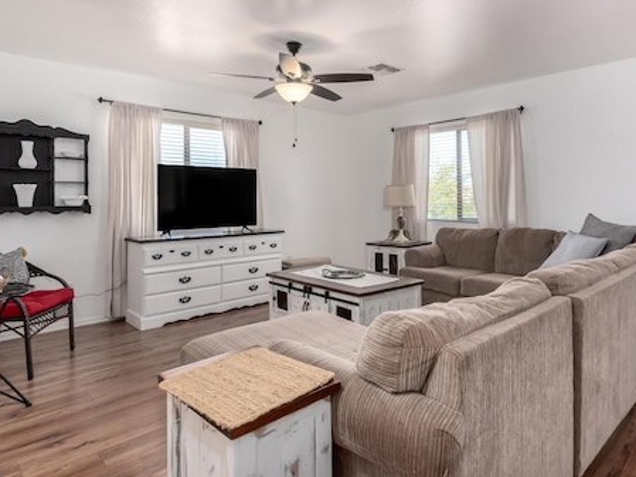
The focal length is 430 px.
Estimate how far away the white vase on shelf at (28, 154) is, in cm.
385.9
